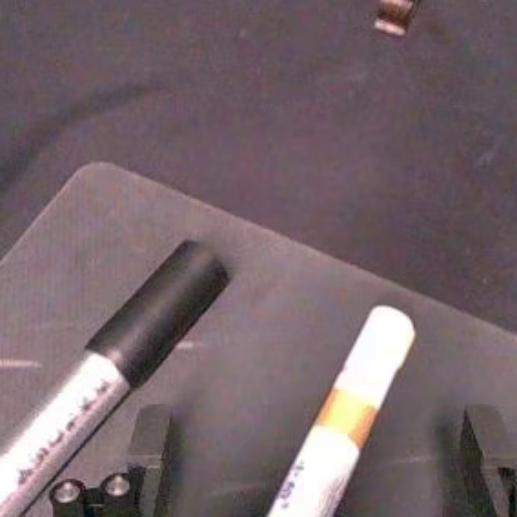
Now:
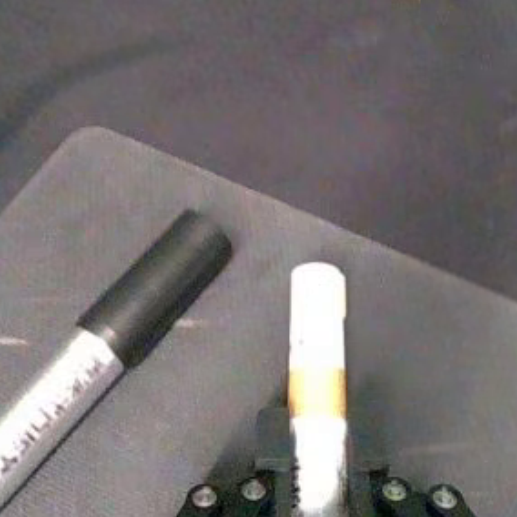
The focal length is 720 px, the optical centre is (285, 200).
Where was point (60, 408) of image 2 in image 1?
[72, 425]
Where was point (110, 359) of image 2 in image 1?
[116, 379]
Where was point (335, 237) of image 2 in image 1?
[325, 265]
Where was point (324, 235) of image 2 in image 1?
[315, 263]
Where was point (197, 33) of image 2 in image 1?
[194, 72]
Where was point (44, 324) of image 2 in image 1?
[56, 348]
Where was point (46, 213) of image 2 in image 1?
[55, 244]
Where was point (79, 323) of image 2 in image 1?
[88, 346]
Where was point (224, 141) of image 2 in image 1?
[221, 174]
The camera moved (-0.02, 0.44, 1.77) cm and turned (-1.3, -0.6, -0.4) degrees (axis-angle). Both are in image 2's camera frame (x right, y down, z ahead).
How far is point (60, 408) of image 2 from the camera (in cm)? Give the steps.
Same point in image 1: (72, 425)
Lens distortion: small
Without the rotation = (72, 425) rotated by (1.3, 0.6, 0.4) degrees = (80, 405)
Shift in x = 80 - 60 = 20 px
Pixels from centre = 80 - 285 = -205 px
Depth = (focal length * move right - pixels from centre * move ahead) / shift = (720 * (-0.02) - (-205) * 1.77) / 20 = (-14.4 - (-362.85)) / 20 = 348.45 / 20 = 17.4 cm
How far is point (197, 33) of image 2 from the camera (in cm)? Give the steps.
Same point in image 1: (194, 72)
Lens distortion: small
Without the rotation = (194, 72) rotated by (1.3, 0.6, 0.4) degrees = (202, 55)
Shift in y = 55 - 33 = 22 px
Pixels from centre = 55 - 200 = -145 px
Depth = (focal length * move down - pixels from centre * move ahead) / shift = (720 * 0.44 - (-145) * 1.77) / 22 = (316.8 - (-256.65)) / 22 = 573.45 / 22 = 26.1 cm
